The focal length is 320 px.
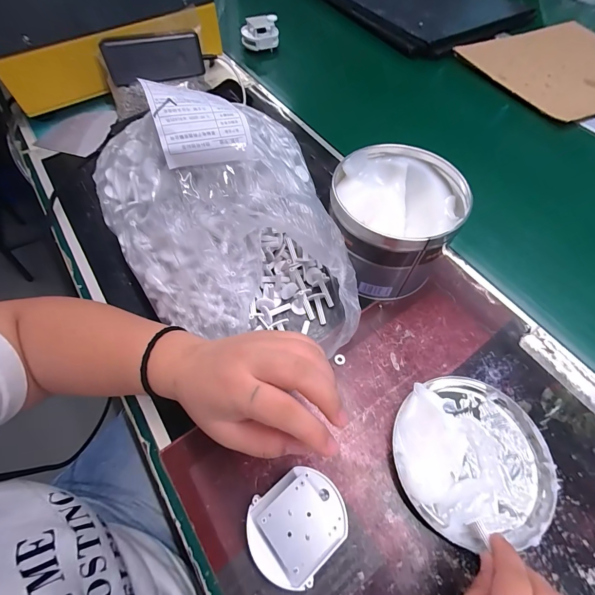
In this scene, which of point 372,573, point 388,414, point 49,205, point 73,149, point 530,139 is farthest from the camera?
point 530,139

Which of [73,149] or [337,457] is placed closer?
[337,457]

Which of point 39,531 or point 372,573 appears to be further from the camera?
point 372,573

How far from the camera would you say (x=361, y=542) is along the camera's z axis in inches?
9.61

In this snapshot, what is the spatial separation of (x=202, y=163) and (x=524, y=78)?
680 millimetres

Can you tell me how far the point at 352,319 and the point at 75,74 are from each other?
1.987 feet

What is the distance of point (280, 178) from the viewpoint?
0.933 feet

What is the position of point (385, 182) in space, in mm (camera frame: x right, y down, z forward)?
(98, -127, 351)

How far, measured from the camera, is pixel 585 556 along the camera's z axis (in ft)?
0.798

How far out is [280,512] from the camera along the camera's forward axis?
0.217 m

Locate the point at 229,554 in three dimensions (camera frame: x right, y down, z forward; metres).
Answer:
(-0.052, 0.194, 0.240)

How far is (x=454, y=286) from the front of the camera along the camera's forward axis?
0.364 meters

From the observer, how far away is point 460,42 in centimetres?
63.5

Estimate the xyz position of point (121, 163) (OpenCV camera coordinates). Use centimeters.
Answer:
(-17.1, -13.0, 30.9)

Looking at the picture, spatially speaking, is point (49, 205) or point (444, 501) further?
point (49, 205)

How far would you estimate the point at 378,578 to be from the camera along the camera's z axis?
23.3 centimetres

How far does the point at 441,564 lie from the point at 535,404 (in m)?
0.164

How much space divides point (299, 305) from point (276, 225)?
0.320ft

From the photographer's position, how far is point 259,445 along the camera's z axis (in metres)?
0.196

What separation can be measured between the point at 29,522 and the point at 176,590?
0.185 meters

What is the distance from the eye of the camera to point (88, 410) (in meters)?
0.753

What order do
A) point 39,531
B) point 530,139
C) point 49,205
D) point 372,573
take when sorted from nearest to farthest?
point 39,531
point 372,573
point 49,205
point 530,139

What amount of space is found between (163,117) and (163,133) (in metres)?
0.013
